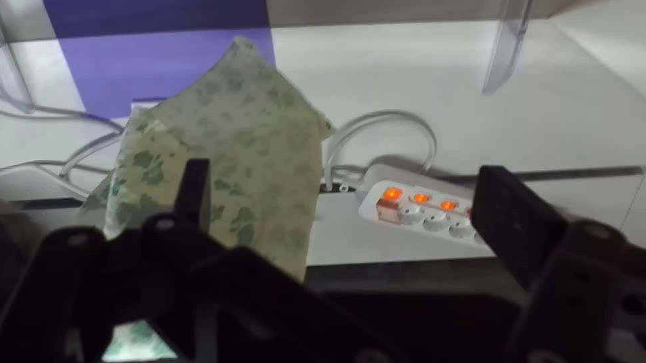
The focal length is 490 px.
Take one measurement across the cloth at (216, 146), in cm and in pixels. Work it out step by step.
Real size ≈ 13.6 cm
Endpoints: (126, 127), (320, 169)
Size in the image = √((320 - 126)² + (169 - 127)²) = 198 px
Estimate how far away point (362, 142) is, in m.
0.686
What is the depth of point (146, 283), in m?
0.114
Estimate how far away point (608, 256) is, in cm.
10.6
